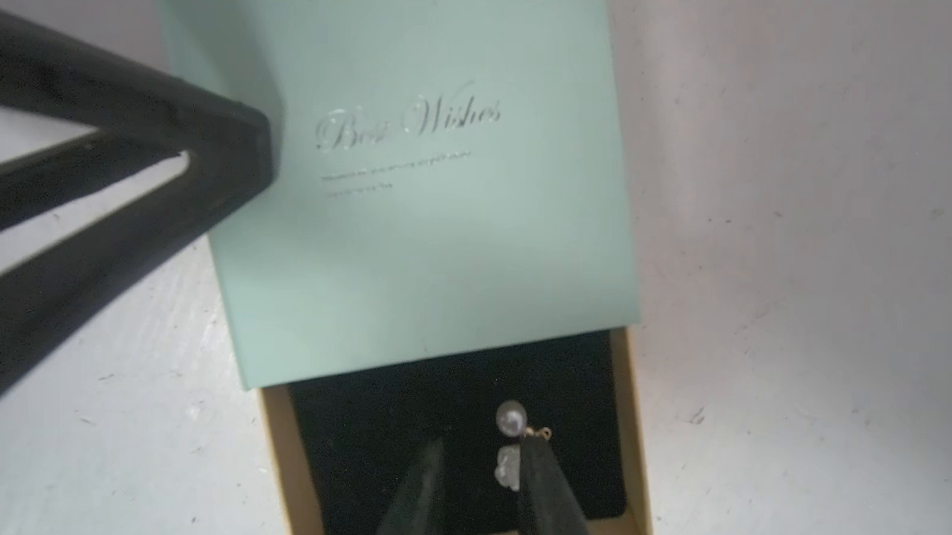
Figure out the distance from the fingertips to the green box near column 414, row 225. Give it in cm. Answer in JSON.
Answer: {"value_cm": 5}
